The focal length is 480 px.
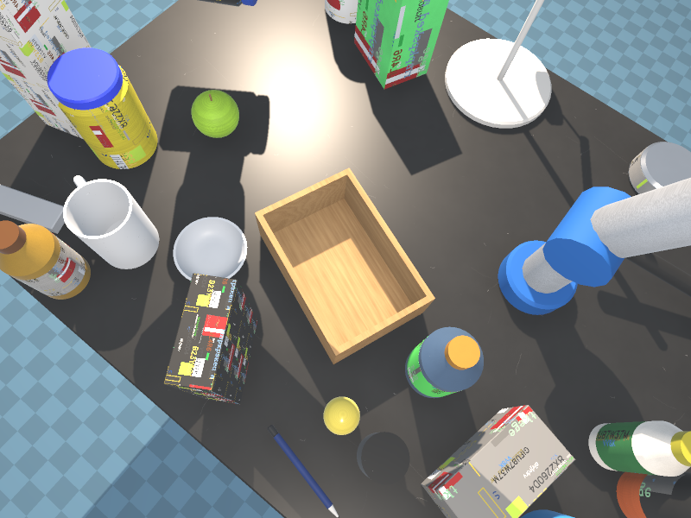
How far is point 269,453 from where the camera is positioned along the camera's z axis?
522 millimetres

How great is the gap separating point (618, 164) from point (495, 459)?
463 mm

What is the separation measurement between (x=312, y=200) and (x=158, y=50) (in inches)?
13.75

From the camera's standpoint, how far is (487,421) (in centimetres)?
54.8

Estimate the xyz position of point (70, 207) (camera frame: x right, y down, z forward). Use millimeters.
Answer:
(-293, -55, 513)

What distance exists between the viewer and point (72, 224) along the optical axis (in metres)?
0.509

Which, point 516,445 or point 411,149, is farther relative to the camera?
point 411,149

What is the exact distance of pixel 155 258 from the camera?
591mm

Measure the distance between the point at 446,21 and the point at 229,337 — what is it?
2.016 ft

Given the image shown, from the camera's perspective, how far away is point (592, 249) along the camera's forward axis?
17.10 inches

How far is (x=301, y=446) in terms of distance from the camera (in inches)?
20.73

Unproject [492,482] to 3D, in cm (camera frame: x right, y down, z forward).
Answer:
(14.0, 21.2, 45.7)

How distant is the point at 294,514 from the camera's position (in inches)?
19.82

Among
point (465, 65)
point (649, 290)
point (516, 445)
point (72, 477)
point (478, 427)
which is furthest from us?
point (72, 477)

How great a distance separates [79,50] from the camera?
52.8 cm

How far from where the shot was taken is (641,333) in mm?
597

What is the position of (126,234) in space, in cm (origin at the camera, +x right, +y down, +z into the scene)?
(-23.5, -2.6, 51.6)

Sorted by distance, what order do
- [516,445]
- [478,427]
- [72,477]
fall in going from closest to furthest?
1. [516,445]
2. [478,427]
3. [72,477]

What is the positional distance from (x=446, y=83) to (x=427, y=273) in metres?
0.294

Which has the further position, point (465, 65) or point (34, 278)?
point (465, 65)

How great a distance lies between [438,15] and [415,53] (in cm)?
5.8

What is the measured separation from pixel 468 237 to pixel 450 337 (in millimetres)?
200

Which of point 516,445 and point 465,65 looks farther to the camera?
point 465,65
